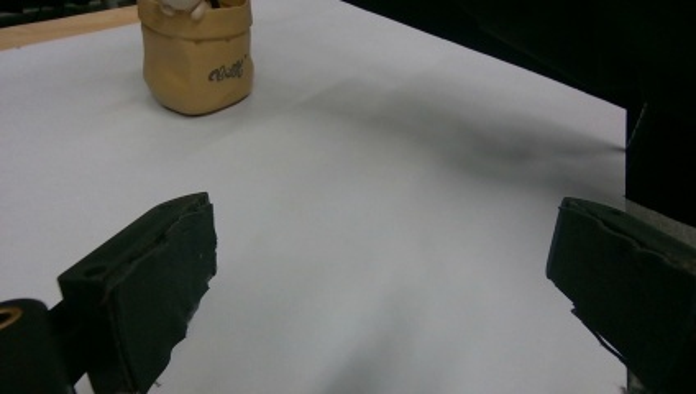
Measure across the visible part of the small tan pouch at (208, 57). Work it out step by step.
Physical size ≈ 7.5 cm
Edge pixels: (145, 57), (250, 57)
Size in the image = 250 - 145 = 105 px
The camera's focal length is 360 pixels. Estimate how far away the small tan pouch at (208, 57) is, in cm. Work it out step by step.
Distance = focal length × physical size / size in the image = 360 × 7.5 / 105 = 25.7 cm
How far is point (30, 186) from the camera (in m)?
0.20
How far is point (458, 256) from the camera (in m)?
0.22
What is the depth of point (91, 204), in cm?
20.4
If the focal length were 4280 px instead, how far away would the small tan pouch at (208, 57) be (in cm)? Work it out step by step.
Distance = focal length × physical size / size in the image = 4280 × 7.5 / 105 = 305.7 cm
